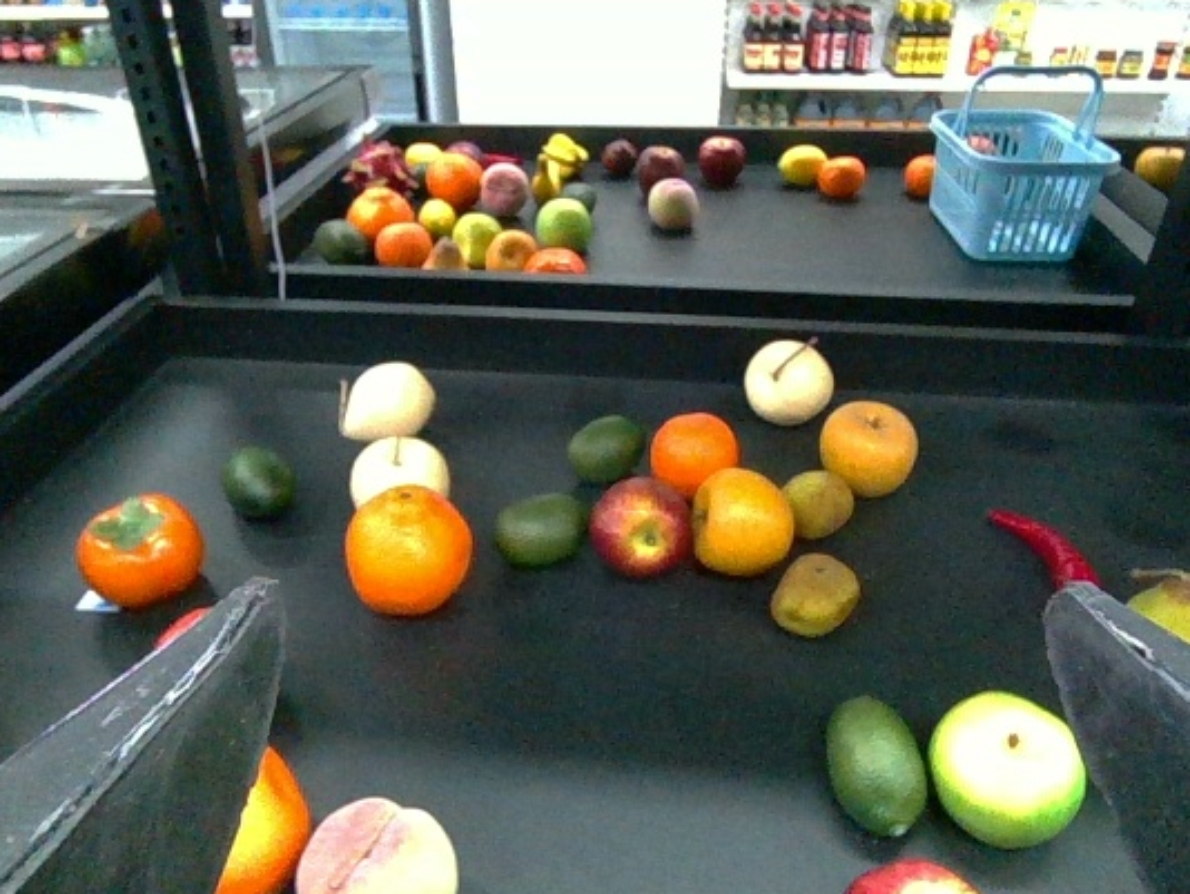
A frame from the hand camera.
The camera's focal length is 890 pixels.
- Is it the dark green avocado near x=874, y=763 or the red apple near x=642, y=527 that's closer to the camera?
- Closer: the dark green avocado
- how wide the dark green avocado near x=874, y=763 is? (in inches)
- Probably around 2.2 inches.
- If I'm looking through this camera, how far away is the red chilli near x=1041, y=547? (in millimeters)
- Around 729 millimeters.
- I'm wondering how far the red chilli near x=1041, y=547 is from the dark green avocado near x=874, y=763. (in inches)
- About 12.0 inches apart.
